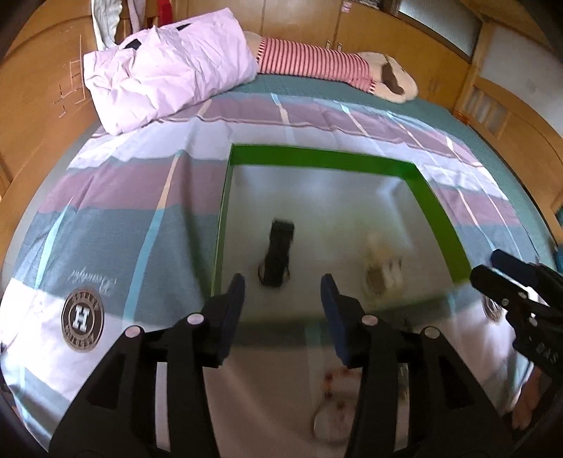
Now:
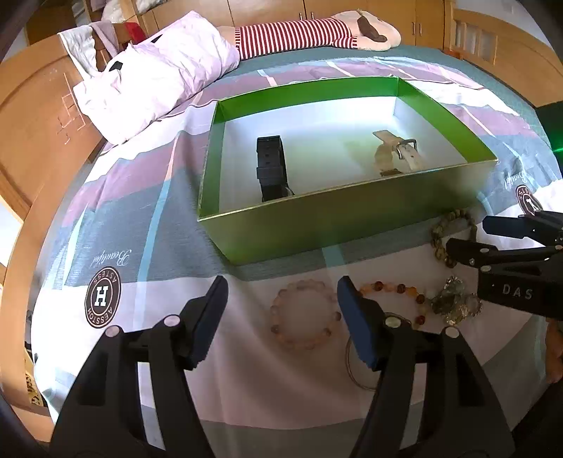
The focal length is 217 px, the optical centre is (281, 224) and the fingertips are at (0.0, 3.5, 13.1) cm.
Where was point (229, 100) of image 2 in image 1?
[246, 148]
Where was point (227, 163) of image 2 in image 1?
[229, 217]
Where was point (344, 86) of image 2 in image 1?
[357, 161]
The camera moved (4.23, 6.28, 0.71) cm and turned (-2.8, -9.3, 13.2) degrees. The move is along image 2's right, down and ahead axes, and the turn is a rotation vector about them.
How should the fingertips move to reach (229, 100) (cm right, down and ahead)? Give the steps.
Same point in image 1: (246, 148)
Lens distortion: too large to triangulate
Depth by eye ≈ 24.4 cm
Right of the camera ≈ -6.7 cm
Down from the camera ≈ -16.0 cm
From the fingertips = (right, down, depth) - fingertips = (-6.7, -16.0, 24.4) - (0.0, 3.5, 13.1) = (-6.7, -19.5, 11.3) cm
If I closed now, would that point be between the fingertips? no
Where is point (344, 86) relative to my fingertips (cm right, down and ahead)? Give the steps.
Same point in image 1: (357, 161)
Lens distortion: too large to triangulate
Depth by eye ≈ 24.7 cm
Right of the camera ≈ 8.8 cm
Down from the camera ≈ -19.1 cm
From the fingertips = (right, down, depth) - fingertips = (8.8, -19.1, 24.7) - (0.0, 3.5, 13.1) = (8.8, -22.6, 11.6) cm
If I closed now, would that point be between the fingertips? no
